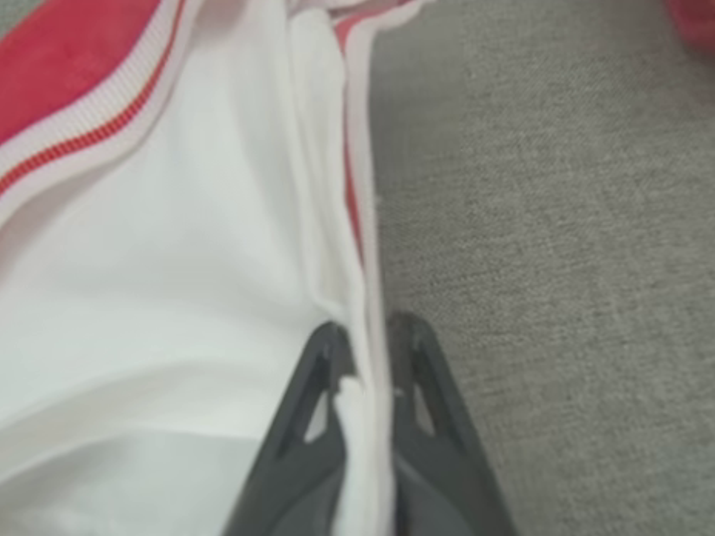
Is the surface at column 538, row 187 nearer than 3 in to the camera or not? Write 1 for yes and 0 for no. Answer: 0
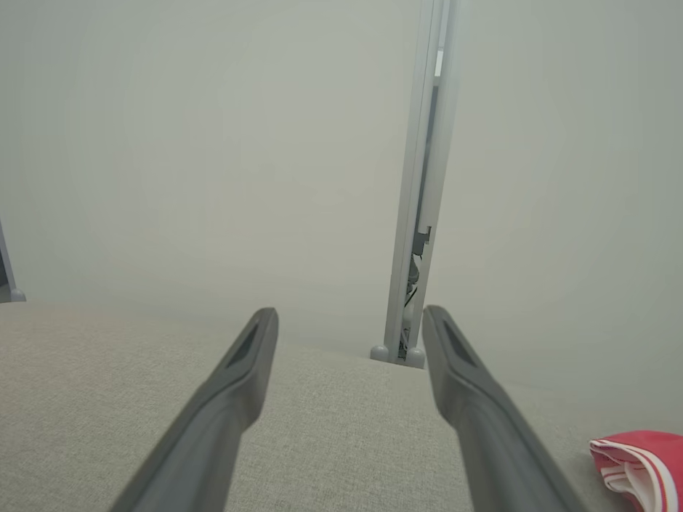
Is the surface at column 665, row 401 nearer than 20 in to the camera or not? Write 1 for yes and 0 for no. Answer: 0
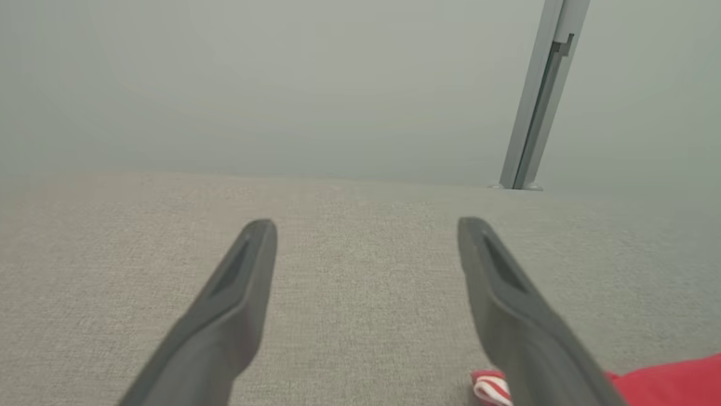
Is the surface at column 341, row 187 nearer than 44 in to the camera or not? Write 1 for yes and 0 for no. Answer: 1
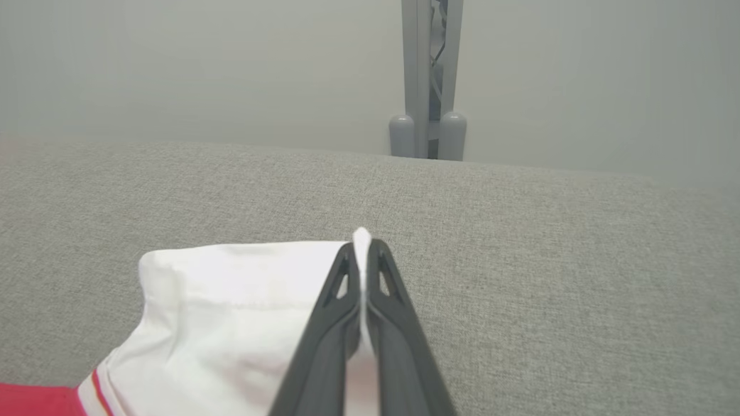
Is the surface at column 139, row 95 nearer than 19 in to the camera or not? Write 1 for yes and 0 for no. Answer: 0
